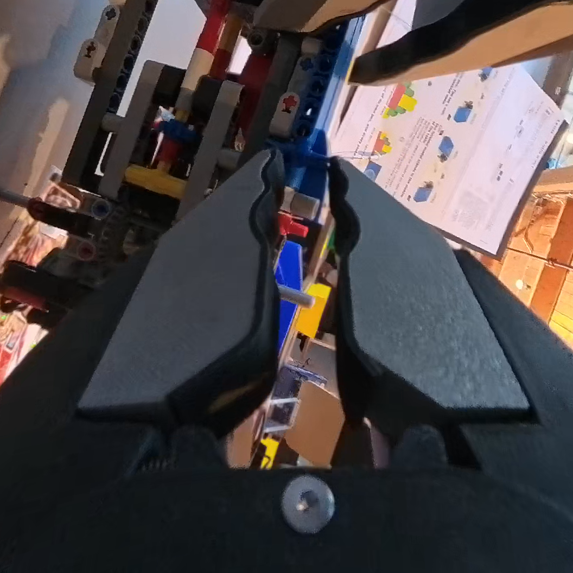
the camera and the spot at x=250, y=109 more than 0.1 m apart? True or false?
True
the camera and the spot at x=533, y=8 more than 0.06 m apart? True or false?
True
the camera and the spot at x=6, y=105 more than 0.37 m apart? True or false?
False
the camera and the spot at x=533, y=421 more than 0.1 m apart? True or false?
False
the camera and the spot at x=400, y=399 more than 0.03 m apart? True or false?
True
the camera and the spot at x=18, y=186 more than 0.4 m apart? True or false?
False
